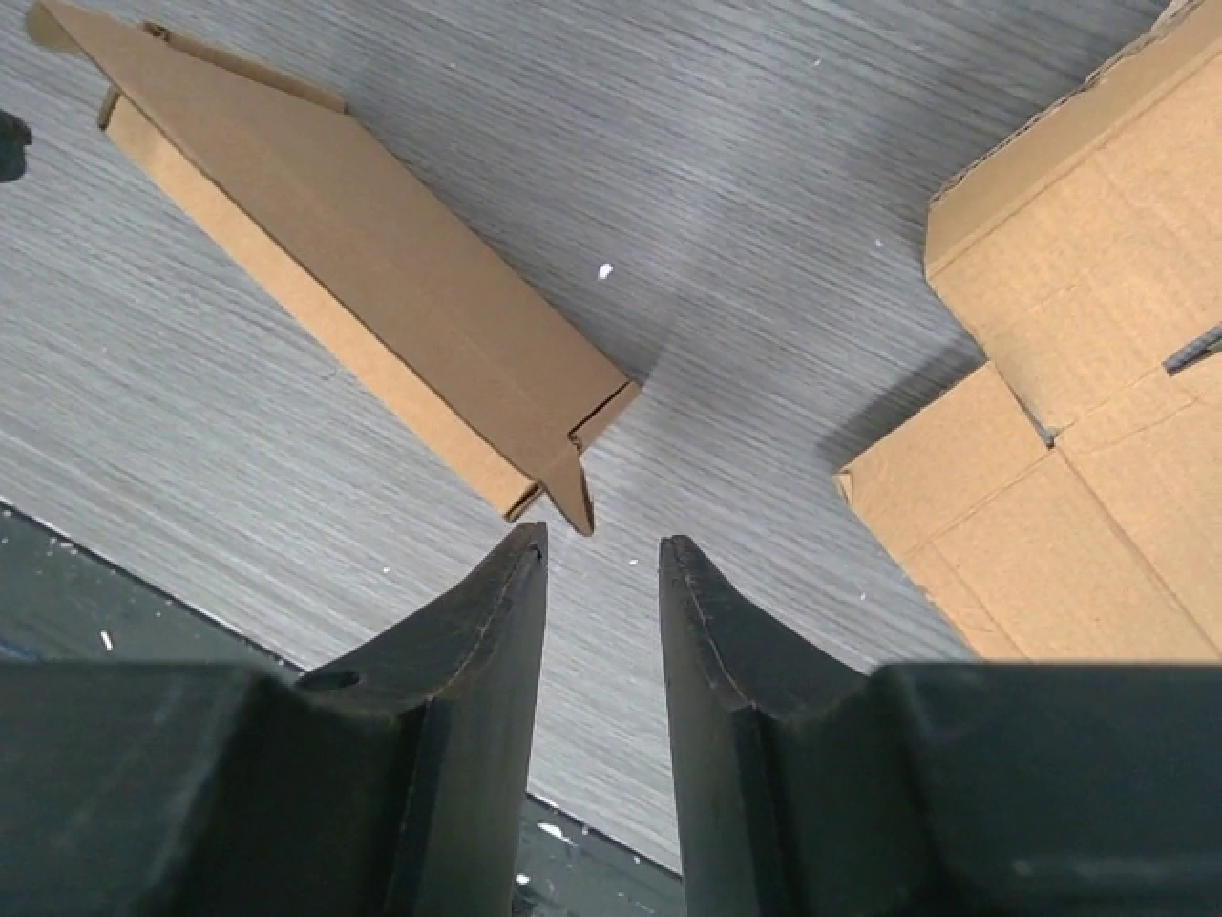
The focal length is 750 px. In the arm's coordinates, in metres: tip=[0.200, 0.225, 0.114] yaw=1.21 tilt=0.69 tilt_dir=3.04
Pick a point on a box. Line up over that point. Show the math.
Box: pixel (252, 148)
Where the gripper would land: (668, 451)
Offset right in the picture ≈ -0.083 m
Offset up in the picture ≈ 0.081 m
Picture right, in the arm's axes = (cos(yaw), sin(yaw)) = (cos(1.21), sin(1.21)) = (0.353, 0.936)
Picture up, in the arm's axes = (-sin(yaw), cos(yaw)) = (-0.936, 0.353)
Move = offset right * picture right + offset up * picture up = -0.083 * (0.353, 0.936) + 0.081 * (-0.936, 0.353) = (-0.105, -0.049) m
Target = tip + move = (0.200, 0.225) + (-0.105, -0.049) = (0.095, 0.176) m
Length of the move = sqrt((-0.105)^2 + (-0.049)^2) = 0.116 m
Lined up before the move (within 0.02 m)? 0.116 >= 0.02, so no
